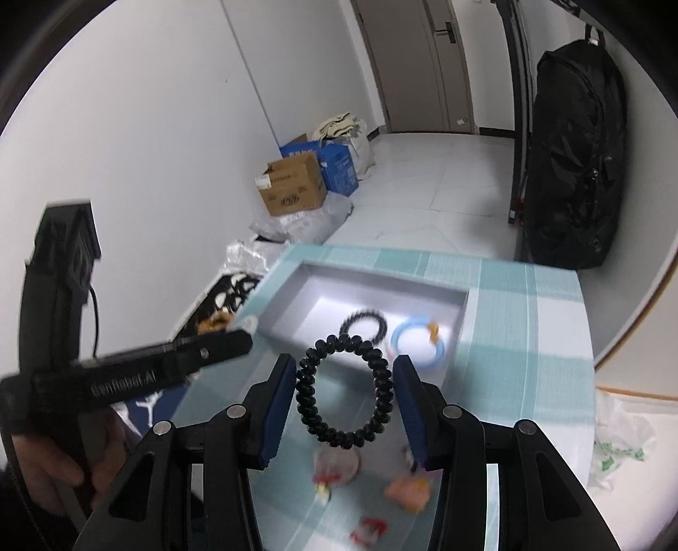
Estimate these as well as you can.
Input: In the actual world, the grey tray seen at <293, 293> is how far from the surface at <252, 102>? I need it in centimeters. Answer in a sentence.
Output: It's about 121.0 cm.
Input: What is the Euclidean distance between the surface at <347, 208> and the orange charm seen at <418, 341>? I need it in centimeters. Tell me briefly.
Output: Somewhere around 106.4 cm.
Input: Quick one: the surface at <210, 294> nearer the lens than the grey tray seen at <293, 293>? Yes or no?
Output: no
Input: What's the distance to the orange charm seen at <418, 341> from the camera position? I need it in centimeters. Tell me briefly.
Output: 25.1 cm.
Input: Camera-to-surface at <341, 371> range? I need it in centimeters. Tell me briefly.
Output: Roughly 21.1 cm.
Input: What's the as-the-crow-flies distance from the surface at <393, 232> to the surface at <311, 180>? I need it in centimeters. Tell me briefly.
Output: 41.8 cm or so.
